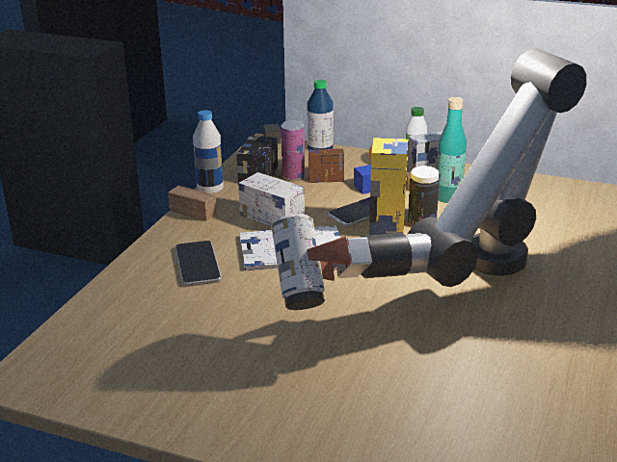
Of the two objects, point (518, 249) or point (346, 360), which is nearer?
point (346, 360)

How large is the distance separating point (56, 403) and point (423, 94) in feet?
4.432

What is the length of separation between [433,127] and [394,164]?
0.671 meters

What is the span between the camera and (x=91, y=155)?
308.5 cm

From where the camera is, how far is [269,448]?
1.303 meters

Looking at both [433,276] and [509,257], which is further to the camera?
[509,257]

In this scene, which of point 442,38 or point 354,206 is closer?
point 354,206

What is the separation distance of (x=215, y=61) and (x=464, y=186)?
156.73 inches

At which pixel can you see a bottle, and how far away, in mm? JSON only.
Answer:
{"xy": [320, 117], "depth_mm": 2175}

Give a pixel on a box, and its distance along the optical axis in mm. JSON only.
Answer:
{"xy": [269, 198], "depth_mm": 1861}

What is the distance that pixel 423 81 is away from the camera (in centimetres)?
235.0

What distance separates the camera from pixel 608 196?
6.558ft

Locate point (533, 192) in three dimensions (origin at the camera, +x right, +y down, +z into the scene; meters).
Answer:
(0.507, -0.088, 2.023)

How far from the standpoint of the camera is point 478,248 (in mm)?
1733

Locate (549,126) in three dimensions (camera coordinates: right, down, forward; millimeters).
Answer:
(438, -190, 1627)

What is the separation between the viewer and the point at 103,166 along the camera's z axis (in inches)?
121.50

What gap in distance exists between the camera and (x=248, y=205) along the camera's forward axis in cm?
190.8

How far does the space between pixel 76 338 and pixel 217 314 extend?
0.247 metres

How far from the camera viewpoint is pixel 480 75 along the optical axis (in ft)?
7.503
